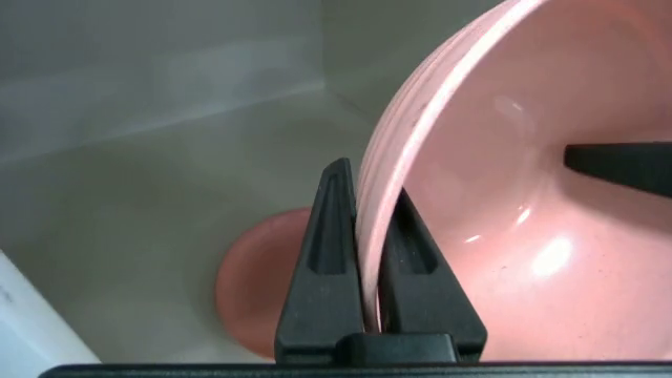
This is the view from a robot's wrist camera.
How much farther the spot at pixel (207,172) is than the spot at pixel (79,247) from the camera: 10 cm.
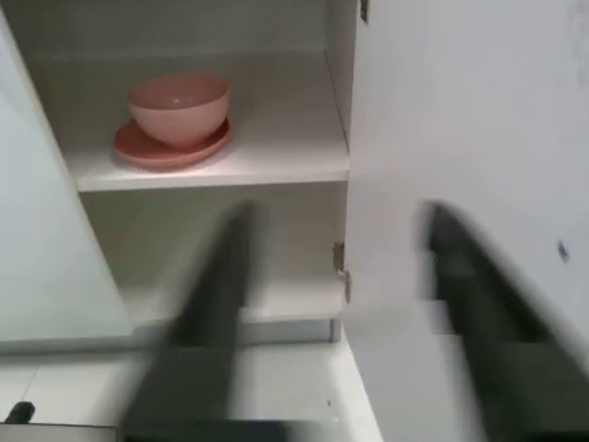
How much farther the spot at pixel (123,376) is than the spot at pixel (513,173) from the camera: 56 cm.
